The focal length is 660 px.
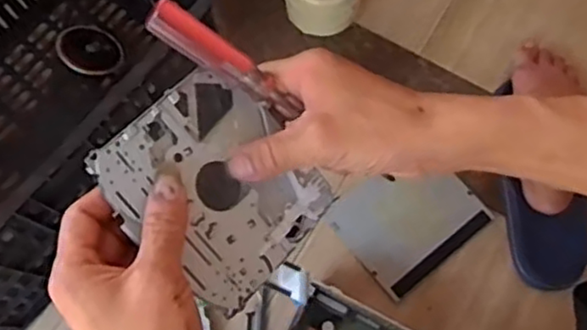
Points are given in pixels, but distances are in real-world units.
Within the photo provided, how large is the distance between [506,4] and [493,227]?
13.25 inches

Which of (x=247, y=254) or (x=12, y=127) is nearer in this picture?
(x=247, y=254)

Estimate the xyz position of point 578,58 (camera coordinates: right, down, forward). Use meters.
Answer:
(0.409, -0.152, 0.944)

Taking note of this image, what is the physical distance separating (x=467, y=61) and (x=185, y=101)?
648 mm

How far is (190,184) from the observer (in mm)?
388

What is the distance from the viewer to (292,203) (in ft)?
1.400

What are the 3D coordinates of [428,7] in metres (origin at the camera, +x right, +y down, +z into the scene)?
(0.199, -0.232, 0.971)

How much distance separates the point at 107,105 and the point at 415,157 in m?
0.384

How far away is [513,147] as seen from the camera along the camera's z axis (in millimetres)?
380

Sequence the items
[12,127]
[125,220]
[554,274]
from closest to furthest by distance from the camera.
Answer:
[125,220] → [554,274] → [12,127]

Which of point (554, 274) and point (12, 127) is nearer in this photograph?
point (554, 274)

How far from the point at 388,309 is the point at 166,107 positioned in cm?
53.9

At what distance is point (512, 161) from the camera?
388mm

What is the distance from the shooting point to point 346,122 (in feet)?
1.248

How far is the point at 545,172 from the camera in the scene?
389 millimetres

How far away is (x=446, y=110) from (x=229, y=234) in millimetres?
148

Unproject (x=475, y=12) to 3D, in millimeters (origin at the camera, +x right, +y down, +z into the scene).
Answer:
(268, -225, 971)

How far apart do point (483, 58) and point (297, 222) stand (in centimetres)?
62.5

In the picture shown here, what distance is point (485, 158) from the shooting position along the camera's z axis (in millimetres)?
388

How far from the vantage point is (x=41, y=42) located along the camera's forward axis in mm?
965

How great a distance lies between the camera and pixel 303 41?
959mm

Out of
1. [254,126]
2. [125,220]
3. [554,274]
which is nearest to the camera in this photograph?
[125,220]

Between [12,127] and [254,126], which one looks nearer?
[254,126]
